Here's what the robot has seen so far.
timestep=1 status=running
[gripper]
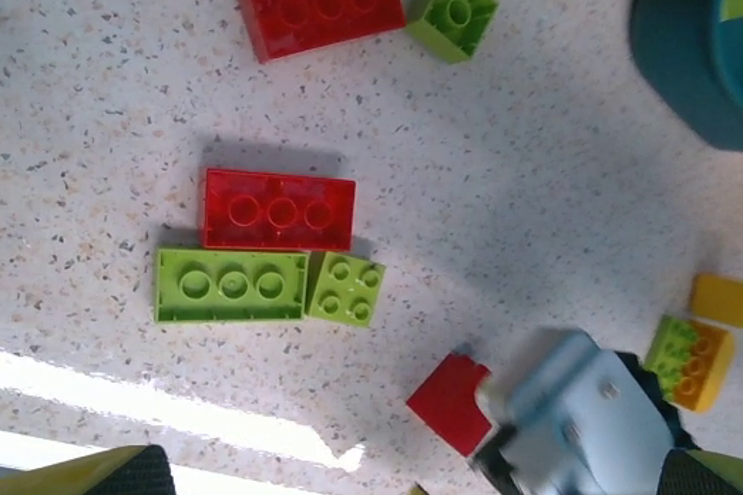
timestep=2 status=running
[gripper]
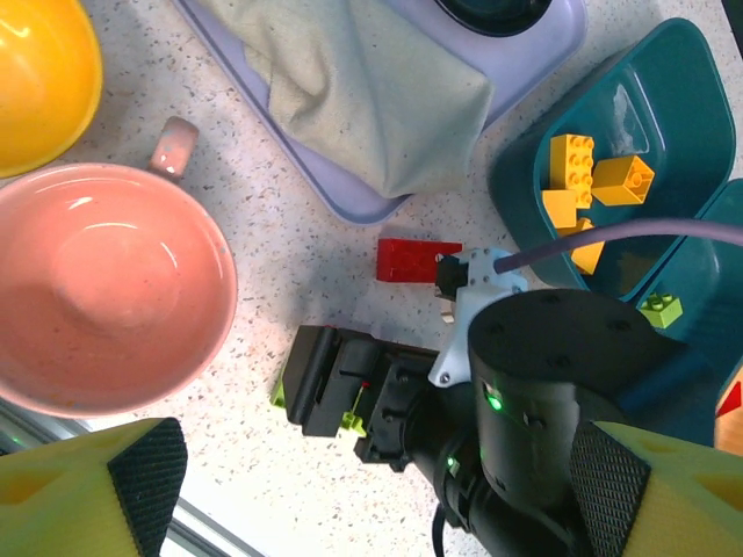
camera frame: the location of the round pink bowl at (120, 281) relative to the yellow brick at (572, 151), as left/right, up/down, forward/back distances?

left 32.4 cm / down 11.3 cm / back 13.0 cm

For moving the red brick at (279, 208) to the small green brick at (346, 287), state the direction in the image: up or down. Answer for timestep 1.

down

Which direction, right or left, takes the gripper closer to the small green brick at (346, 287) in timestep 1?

left

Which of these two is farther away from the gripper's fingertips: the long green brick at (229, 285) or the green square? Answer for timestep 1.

the green square

